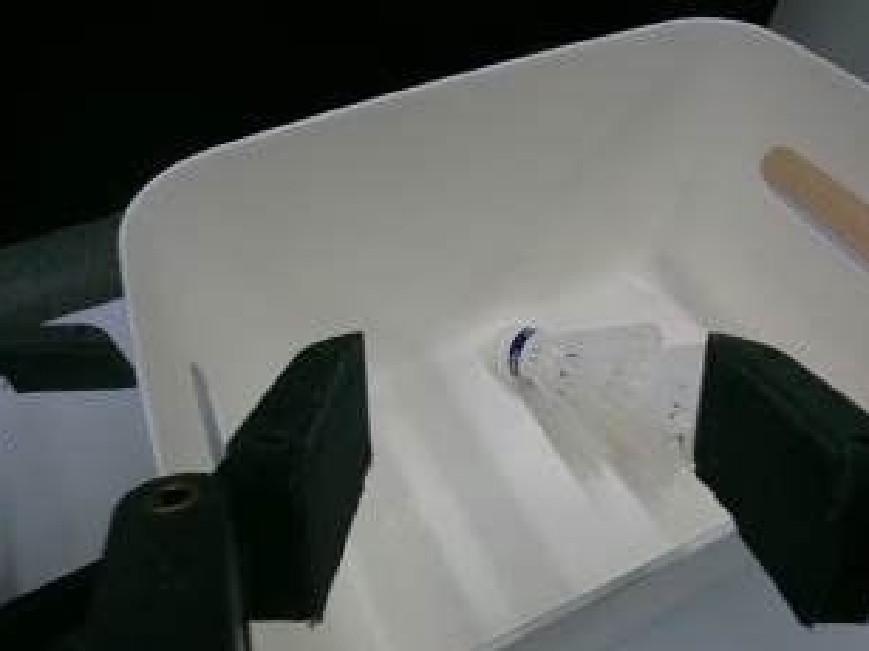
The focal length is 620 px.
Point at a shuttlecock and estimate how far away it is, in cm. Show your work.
Location: (615, 383)
Edges: (585, 473), (601, 329)
Size in the image = sqrt((601 - 585)^2 + (473 - 329)^2) = 145 px
Physical size ≈ 6.7 cm
Depth = focal length * physical size / size in the image = 620 * 6.7 / 145 = 28.6 cm
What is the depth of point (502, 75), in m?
0.238
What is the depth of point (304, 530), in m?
0.075
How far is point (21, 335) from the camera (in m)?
0.183
